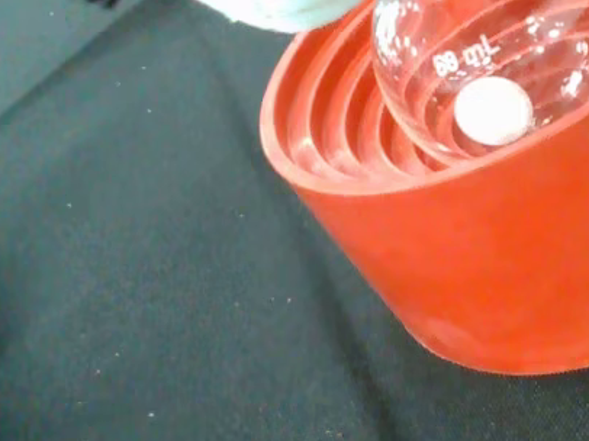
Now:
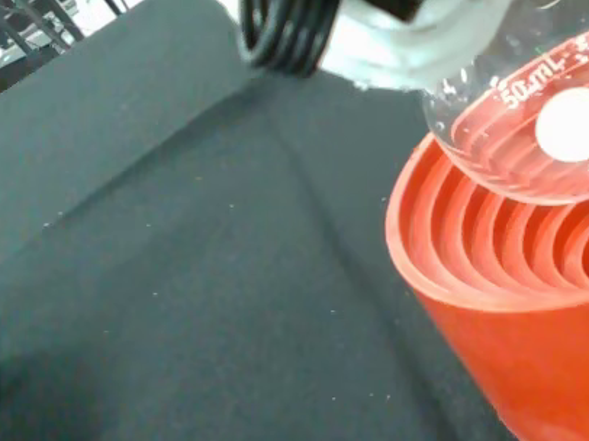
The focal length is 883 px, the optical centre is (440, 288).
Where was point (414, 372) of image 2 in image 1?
[317, 274]
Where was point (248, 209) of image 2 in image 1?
[166, 114]
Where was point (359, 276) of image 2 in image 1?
[270, 178]
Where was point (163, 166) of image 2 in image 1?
[86, 73]
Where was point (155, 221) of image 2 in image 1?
[75, 130]
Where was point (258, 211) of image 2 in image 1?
[176, 115]
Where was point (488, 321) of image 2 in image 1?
[350, 207]
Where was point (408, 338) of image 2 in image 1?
[314, 240]
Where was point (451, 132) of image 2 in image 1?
moved
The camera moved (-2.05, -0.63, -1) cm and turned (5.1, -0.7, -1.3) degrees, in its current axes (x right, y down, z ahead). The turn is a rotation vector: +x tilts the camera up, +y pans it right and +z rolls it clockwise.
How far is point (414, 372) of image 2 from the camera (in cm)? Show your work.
Same point in image 1: (317, 274)
Lens distortion: small
With the camera's turn undone = (317, 274) rotated by (-5.1, 0.7, 1.3) degrees = (327, 350)
Shift in x = 327 - 414 = -87 px
Pixels from centre = 327 - 440 = -113 px
Depth = (focal length × move right - pixels from centre × move ahead) / shift = (883 × (-2.05) - (-113) × (-1)) / (-87) = (-1810.15 - 113) / (-87) = -1923.15 / (-87) = 22.1 cm
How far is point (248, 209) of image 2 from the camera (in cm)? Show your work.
Same point in image 1: (166, 114)
Lens distortion: small
With the camera's turn undone = (166, 114) rotated by (-5.1, 0.7, 1.3) degrees = (184, 189)
Shift in x = 184 - 248 = -64 px
Pixels from centre = 184 - 440 = -256 px
Depth = (focal length × move right - pixels from centre × move ahead) / shift = (883 × (-2.05) - (-256) × (-1)) / (-64) = (-1810.15 - 256) / (-64) = -2066.15 / (-64) = 32.3 cm
